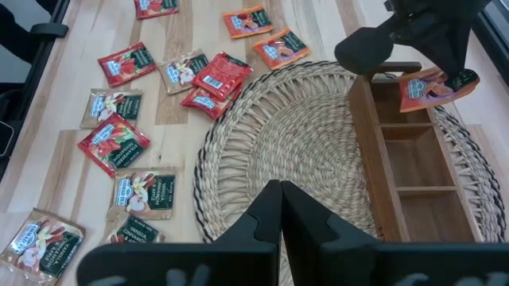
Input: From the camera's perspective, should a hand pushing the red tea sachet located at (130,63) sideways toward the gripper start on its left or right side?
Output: left
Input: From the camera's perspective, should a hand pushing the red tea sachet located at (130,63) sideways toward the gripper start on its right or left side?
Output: left
